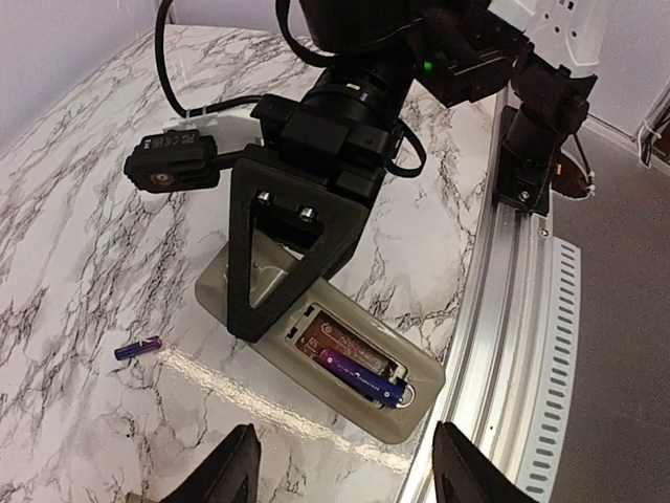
- What distance is the spot at column 328, row 294 from the camera at? Reply in plain English.
- 16.8 cm, roughly.
- What distance is the spot at column 412, row 202 from the camera at? Reply in plain English.
- 35.2 cm, roughly.
- What distance is the spot at column 509, row 385 from the camera at? Reply in plain English.
- 26.0 cm, roughly.
